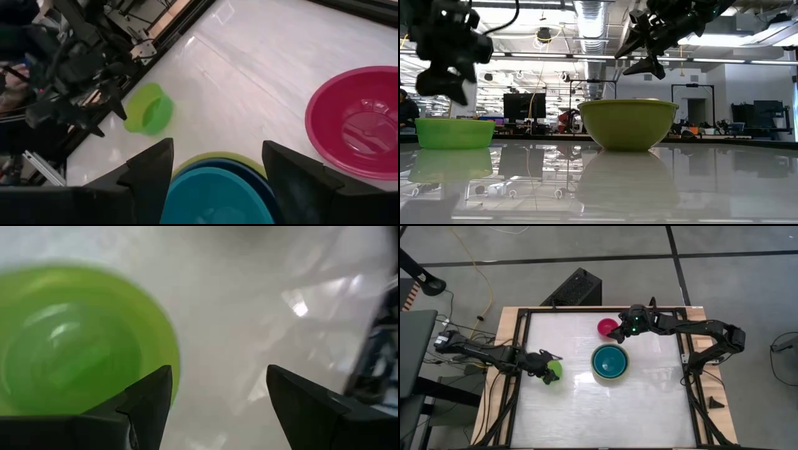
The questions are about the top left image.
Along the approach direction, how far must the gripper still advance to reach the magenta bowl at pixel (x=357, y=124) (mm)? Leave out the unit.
116
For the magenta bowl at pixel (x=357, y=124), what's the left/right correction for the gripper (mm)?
right 172
